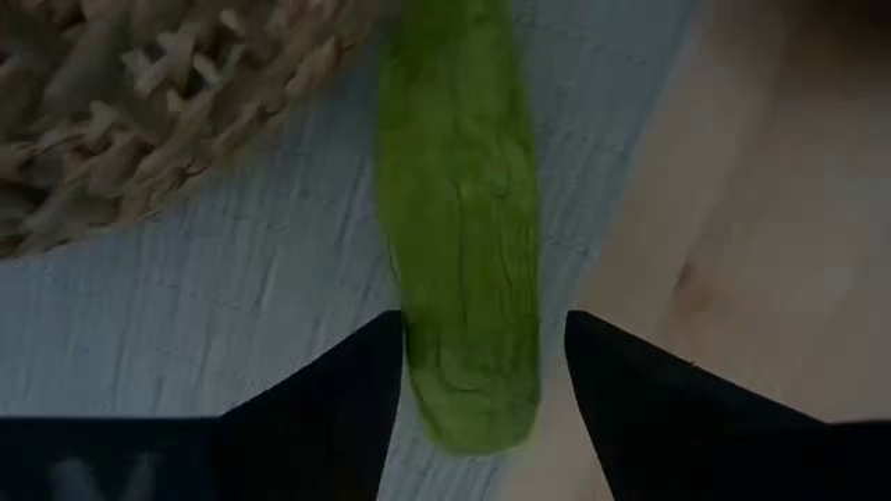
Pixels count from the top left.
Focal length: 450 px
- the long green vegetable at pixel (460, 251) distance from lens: 11.1 centimetres.
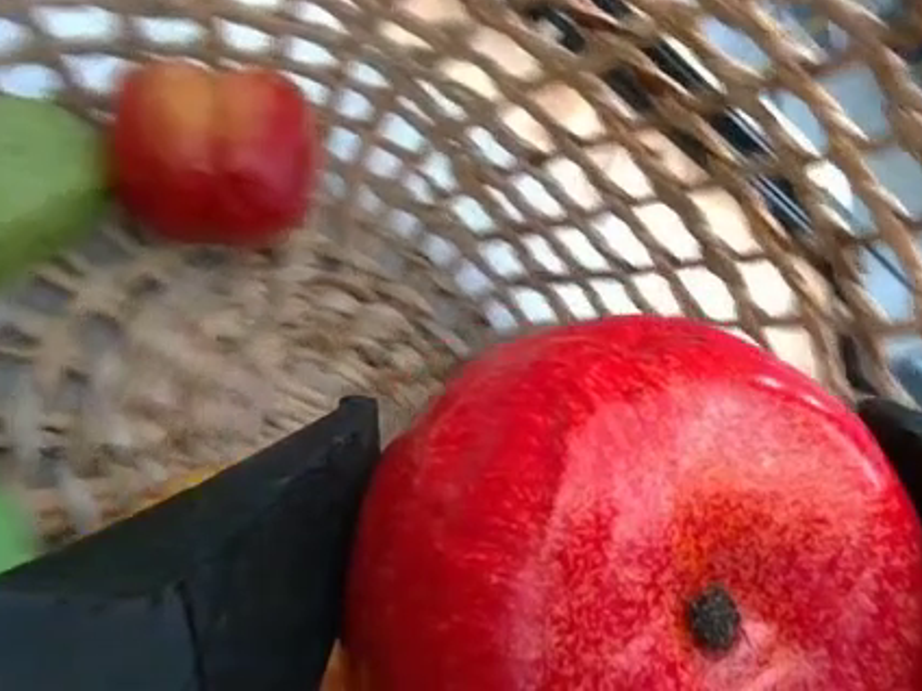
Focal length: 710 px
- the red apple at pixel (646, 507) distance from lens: 7.7 centimetres.
